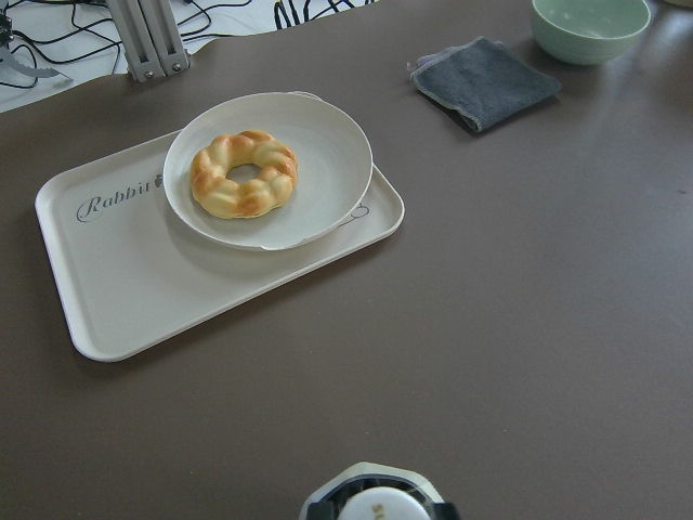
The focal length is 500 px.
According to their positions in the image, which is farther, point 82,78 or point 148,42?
point 82,78

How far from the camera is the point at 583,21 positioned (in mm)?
624

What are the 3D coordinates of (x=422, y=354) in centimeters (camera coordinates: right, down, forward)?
(6.1, 7.4, 40.5)

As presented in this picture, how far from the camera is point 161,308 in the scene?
426mm

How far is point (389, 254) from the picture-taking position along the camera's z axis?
45.8 cm

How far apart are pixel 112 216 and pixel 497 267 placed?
1.190ft

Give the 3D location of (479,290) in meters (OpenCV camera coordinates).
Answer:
(0.114, 0.024, 0.436)

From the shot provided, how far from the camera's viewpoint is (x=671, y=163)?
1.698 feet

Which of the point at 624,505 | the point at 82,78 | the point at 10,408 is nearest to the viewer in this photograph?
the point at 624,505

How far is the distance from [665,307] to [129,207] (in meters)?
0.492

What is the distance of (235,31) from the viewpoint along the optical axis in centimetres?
82.1

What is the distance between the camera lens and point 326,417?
377mm

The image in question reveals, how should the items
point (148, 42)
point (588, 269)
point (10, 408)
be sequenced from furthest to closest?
point (148, 42) → point (588, 269) → point (10, 408)

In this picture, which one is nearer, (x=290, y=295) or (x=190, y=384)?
(x=190, y=384)

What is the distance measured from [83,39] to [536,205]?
0.760 metres

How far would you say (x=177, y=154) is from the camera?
1.618 feet

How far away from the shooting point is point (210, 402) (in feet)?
1.259

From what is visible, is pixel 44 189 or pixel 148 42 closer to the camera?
pixel 44 189

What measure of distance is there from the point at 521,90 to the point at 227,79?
13.33 inches

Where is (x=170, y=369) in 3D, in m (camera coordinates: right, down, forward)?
(-0.139, 0.085, 0.398)

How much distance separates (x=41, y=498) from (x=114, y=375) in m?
0.094

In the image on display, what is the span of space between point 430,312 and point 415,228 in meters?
0.089

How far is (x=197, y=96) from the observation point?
57.7cm
